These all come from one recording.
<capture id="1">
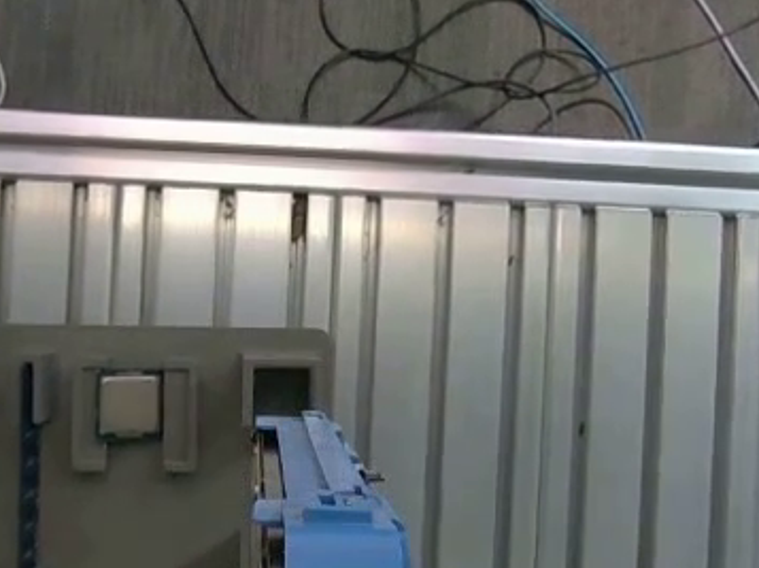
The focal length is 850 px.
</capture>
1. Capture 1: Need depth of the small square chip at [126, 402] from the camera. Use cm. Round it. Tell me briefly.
Roughly 44 centimetres from the viewpoint.
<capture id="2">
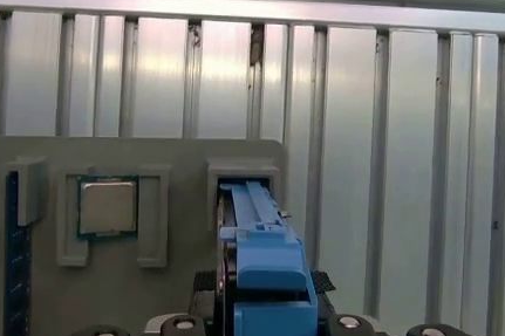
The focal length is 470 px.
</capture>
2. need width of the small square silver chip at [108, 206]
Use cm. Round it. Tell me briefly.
I'd estimate 3 centimetres.
